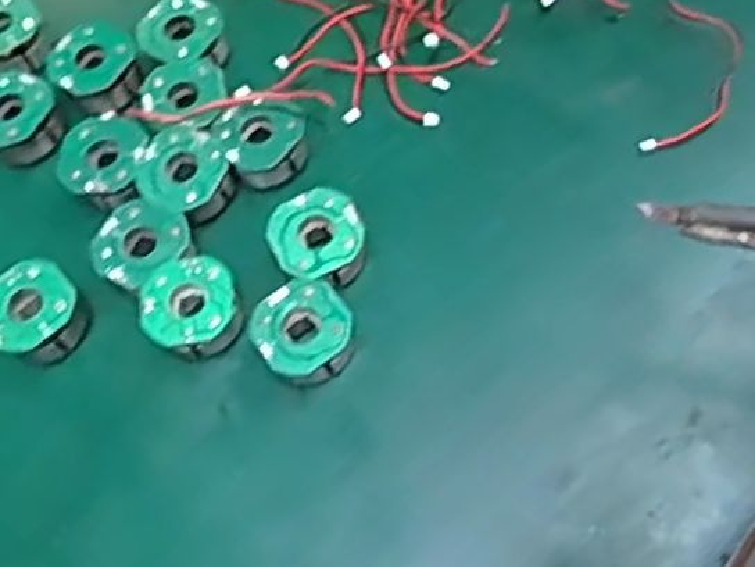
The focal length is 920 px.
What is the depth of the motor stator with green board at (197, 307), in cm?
31.3
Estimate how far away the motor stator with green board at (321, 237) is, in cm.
32.1
